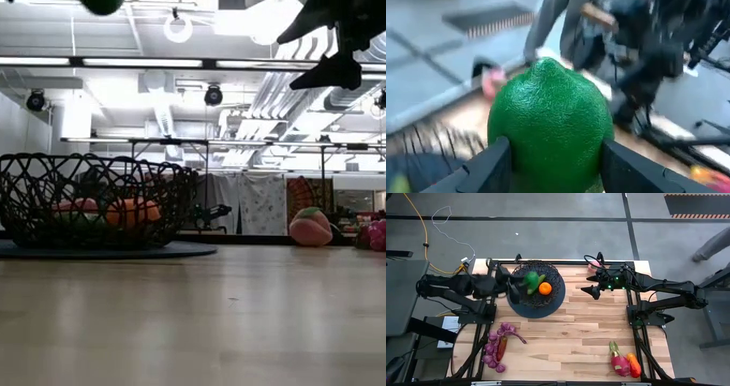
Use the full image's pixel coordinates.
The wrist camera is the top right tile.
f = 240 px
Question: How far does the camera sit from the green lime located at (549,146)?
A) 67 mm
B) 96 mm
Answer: B) 96 mm

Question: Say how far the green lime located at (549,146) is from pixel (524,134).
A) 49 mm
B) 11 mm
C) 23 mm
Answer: B) 11 mm

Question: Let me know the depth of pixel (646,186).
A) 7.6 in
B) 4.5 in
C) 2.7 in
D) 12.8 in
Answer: C) 2.7 in

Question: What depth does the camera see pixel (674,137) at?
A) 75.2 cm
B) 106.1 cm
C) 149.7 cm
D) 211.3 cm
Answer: A) 75.2 cm

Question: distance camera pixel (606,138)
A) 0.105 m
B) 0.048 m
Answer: A) 0.105 m

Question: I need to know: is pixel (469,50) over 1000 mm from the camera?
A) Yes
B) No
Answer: A) Yes

